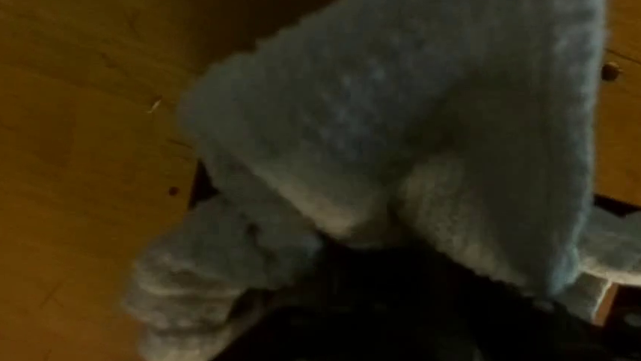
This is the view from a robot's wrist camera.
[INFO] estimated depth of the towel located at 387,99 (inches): 4.2
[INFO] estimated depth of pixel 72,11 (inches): 10.3
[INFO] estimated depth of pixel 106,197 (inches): 10.8
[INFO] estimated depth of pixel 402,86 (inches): 4.2
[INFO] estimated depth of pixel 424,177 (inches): 4.8
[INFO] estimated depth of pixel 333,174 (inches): 4.7
